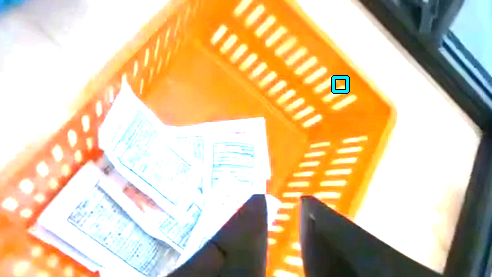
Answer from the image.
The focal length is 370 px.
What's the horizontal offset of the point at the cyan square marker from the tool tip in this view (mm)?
35 mm to the right

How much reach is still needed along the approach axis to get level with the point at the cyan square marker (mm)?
88 mm

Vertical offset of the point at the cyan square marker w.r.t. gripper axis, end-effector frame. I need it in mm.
20 mm up

